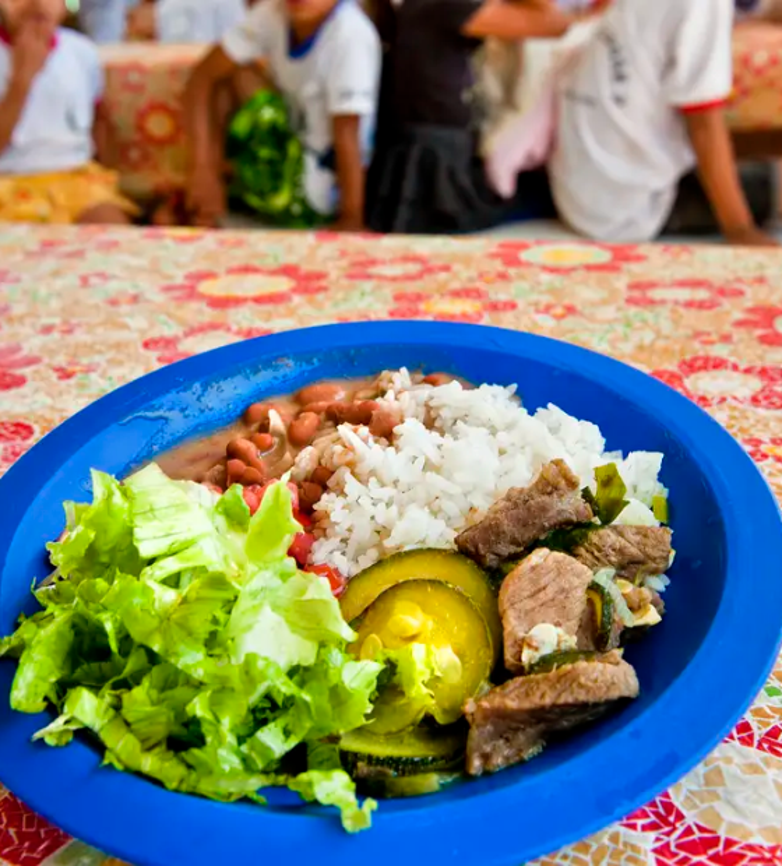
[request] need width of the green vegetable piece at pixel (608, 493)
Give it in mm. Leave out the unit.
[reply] 12
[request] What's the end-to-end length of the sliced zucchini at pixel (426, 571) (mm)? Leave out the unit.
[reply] 44
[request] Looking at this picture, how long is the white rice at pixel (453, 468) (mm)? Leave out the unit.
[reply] 122
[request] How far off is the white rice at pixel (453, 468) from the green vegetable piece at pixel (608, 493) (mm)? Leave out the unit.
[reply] 60
